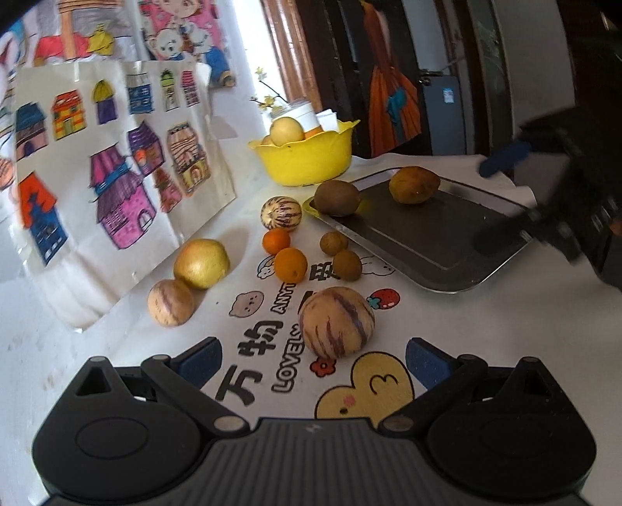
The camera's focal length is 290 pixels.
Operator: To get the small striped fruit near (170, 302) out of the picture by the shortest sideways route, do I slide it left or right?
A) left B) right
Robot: A
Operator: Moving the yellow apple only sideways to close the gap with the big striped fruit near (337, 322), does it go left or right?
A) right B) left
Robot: A
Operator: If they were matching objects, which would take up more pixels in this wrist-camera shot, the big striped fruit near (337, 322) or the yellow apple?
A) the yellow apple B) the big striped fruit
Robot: B
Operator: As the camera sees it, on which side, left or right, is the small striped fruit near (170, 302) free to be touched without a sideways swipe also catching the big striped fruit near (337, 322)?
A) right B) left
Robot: B
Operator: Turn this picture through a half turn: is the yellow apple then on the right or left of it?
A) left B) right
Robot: B
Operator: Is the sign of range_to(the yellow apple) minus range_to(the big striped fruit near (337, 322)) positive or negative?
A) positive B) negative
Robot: A
